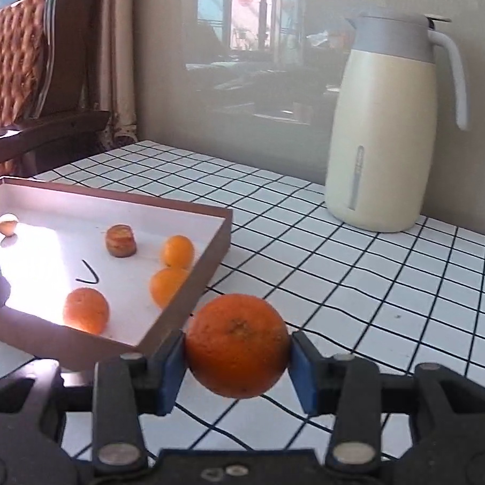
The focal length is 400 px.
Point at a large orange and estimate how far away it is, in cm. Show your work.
Position in the image: (237, 337)
Edges: (185, 346), (289, 346)
Size in pixels = 289 − 185 = 104 px
Real size ≈ 3.3 cm
Depth = focal length × real size / size in pixels = 400 × 3.3 / 104 = 12.7 cm
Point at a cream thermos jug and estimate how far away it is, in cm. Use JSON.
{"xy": [383, 137], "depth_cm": 41.9}
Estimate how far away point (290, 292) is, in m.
0.36
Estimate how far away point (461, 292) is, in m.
0.37
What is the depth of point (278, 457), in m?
0.06
